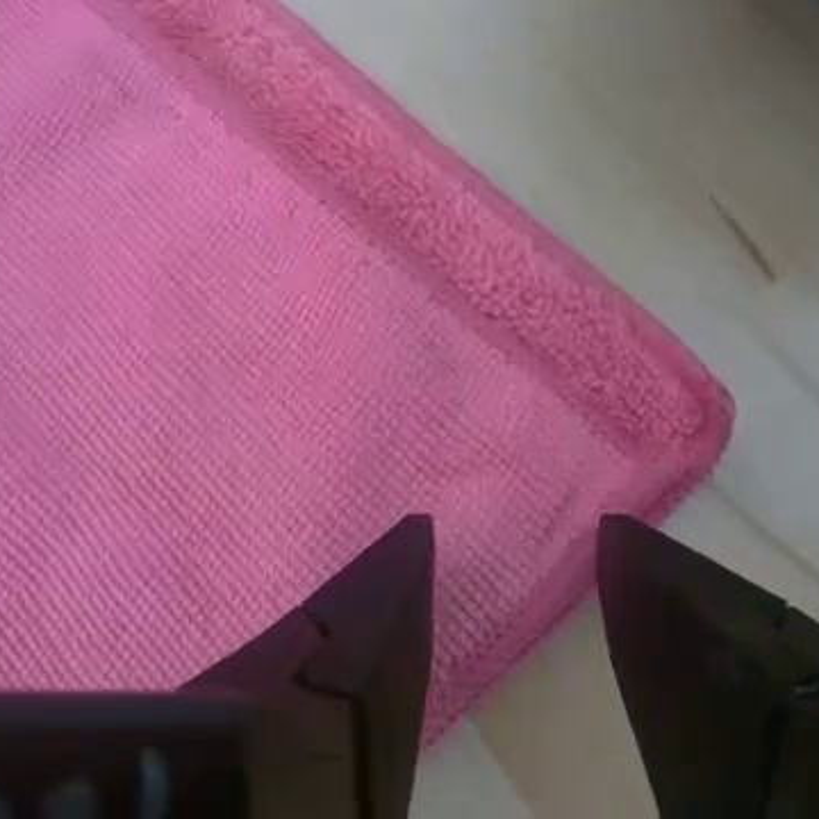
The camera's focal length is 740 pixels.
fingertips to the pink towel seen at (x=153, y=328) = 3 in
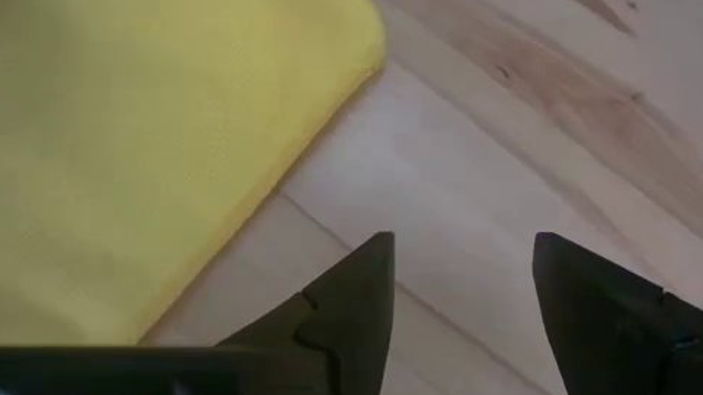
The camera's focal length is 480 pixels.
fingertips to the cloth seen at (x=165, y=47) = 5 in
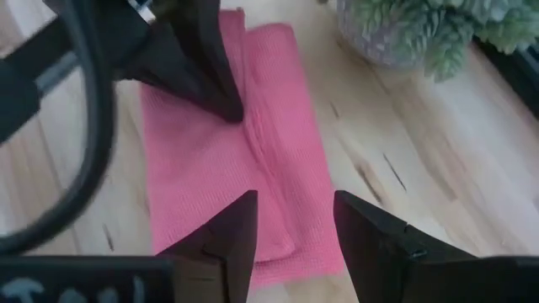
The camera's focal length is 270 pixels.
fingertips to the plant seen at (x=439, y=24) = 4 in
